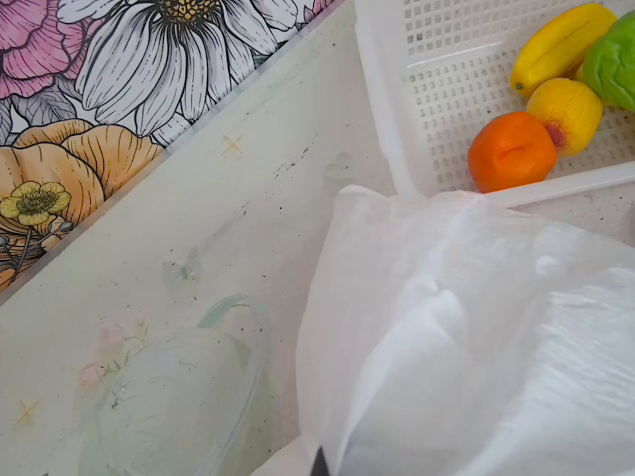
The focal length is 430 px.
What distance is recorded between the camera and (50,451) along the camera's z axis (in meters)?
0.44

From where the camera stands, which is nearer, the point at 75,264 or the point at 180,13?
the point at 180,13

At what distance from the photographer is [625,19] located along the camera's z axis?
32.4 centimetres

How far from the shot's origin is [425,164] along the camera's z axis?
446 millimetres

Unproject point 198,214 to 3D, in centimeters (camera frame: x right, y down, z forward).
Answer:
(-13.1, -2.5, 49.5)

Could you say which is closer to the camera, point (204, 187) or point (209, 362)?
point (209, 362)

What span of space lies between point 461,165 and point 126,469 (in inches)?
16.39

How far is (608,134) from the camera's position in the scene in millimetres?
409

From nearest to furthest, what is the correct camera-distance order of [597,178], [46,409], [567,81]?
[597,178]
[567,81]
[46,409]

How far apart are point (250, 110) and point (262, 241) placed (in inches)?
6.51

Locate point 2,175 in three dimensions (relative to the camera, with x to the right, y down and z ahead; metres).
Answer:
(-0.317, -0.060, 0.459)

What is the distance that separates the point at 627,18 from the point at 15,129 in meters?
0.55

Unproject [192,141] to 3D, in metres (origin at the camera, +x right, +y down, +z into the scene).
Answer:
(-0.150, -0.111, 0.535)

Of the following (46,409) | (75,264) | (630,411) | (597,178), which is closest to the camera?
(630,411)

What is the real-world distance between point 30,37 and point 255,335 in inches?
12.64

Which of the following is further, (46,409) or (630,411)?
(46,409)

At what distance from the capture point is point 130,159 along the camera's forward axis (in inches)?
21.43

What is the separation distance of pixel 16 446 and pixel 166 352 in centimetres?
16.4

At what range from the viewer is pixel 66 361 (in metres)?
0.47

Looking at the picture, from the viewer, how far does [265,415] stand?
400 millimetres

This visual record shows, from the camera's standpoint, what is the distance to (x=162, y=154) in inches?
22.13

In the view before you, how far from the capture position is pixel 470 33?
465 millimetres

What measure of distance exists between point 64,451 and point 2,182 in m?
0.26
